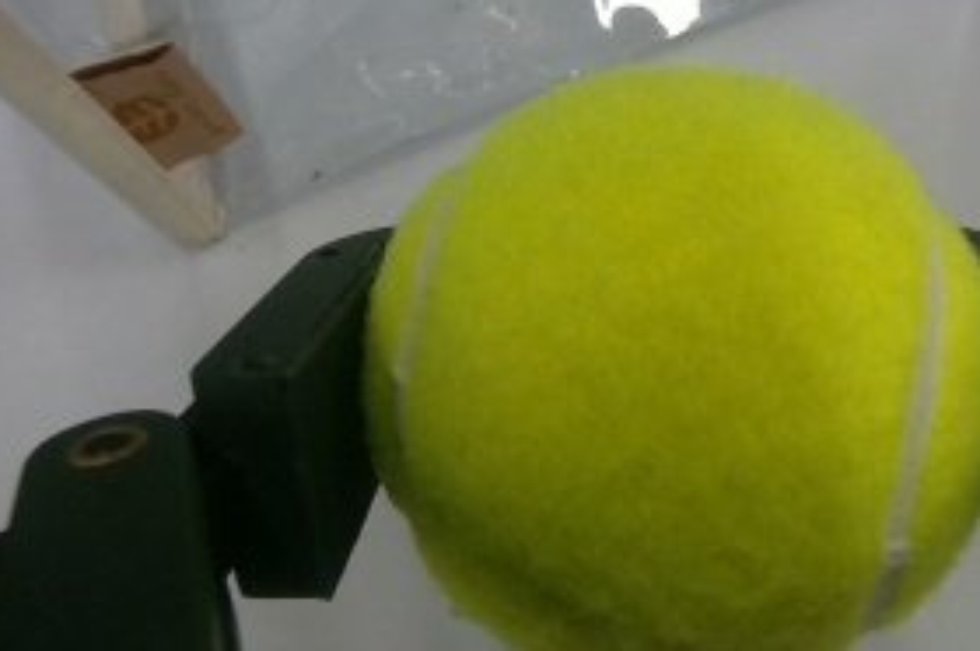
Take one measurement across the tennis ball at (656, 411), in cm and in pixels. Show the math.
Real size ≈ 6.3 cm
Endpoints: (454, 601), (911, 172)
Apparent size = √((911 - 454)² + (601 - 172)²) = 627 px
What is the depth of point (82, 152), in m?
0.140
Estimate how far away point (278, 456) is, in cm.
7.2
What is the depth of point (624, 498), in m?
0.065
